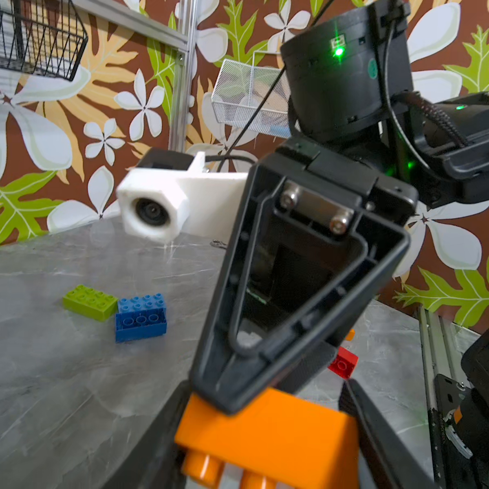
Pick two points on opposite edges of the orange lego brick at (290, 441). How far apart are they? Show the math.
True span ≈ 4.6 cm
Edges: (187, 405), (357, 464)
Apparent span = √((357 - 187)² + (464 - 405)²) = 180 px
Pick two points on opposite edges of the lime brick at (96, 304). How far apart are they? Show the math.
True span ≈ 7.0 cm
Edges: (66, 294), (115, 311)
Apparent span = √((115 - 66)² + (311 - 294)²) = 52 px
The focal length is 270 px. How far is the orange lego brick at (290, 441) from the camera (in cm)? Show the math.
Depth = focal length · true span / apparent span = 270 · 4.6 / 180 = 6.9 cm
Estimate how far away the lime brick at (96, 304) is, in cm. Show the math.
Depth = focal length · true span / apparent span = 270 · 7.0 / 52 = 36.3 cm
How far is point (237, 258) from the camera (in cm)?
9.0
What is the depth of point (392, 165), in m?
0.176
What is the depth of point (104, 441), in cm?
26.9
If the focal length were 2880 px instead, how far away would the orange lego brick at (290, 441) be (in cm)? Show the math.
Depth = focal length · true span / apparent span = 2880 · 4.6 / 180 = 73.6 cm
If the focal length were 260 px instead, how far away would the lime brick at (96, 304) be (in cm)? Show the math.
Depth = focal length · true span / apparent span = 260 · 7.0 / 52 = 35.0 cm
